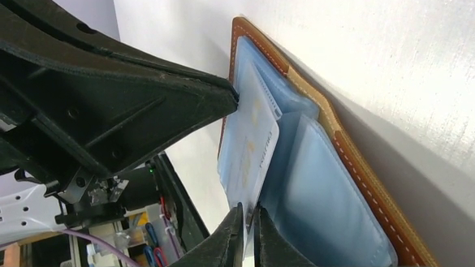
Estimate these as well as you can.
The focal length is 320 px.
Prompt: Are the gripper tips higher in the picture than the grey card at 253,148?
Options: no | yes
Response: no

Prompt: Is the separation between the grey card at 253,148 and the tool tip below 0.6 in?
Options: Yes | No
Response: No

